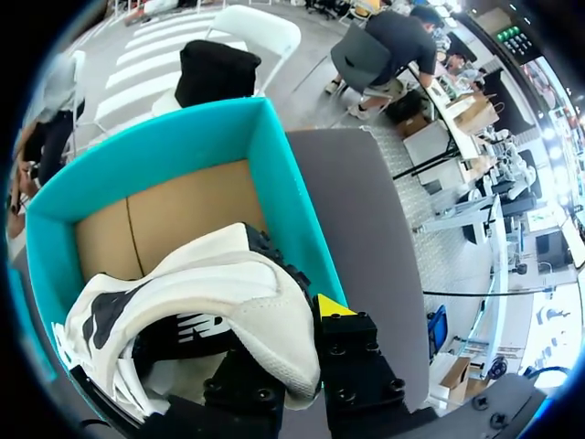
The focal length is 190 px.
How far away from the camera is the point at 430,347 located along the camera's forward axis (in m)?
1.319

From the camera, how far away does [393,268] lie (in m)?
0.380

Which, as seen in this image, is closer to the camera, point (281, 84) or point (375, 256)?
point (375, 256)

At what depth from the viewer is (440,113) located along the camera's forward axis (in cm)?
87.0

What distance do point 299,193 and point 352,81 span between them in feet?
3.893

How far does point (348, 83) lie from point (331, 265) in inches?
49.10

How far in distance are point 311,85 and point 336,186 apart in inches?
62.41

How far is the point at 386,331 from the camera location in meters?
0.349

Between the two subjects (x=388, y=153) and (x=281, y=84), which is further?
(x=388, y=153)

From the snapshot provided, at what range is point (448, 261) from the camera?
1810mm

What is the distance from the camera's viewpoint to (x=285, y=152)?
0.541 feet

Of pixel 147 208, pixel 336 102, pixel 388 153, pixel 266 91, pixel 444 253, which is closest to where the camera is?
pixel 147 208

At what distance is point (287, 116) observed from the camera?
126.6 cm

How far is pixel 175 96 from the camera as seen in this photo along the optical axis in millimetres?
547

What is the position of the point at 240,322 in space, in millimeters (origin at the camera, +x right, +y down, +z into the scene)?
(-24, 36, 61)

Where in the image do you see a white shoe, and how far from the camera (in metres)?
(228, 293), 0.068 metres

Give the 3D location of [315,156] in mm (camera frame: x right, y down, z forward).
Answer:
(20, -129, 349)

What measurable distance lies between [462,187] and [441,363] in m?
2.610
